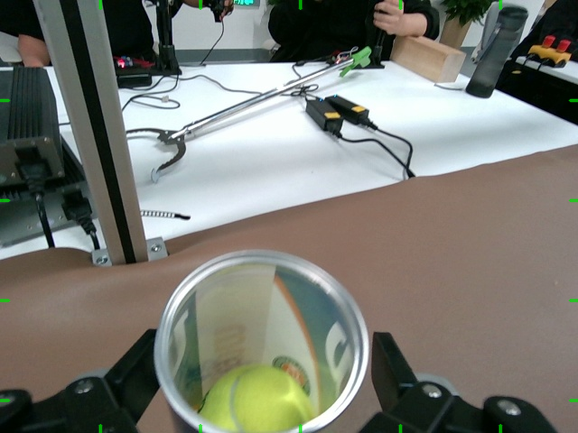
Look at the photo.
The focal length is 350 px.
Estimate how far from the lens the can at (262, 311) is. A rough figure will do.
174 millimeters

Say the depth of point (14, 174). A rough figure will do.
390 millimeters

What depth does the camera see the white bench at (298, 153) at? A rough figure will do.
656 millimeters

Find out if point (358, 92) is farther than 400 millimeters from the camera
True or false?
True

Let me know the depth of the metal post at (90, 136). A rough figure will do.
287 millimeters

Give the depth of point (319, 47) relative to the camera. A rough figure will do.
1279 millimeters

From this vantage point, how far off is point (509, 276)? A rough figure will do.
455 millimeters

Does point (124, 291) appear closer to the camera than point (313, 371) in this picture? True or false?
False

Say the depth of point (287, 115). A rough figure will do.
781 millimeters

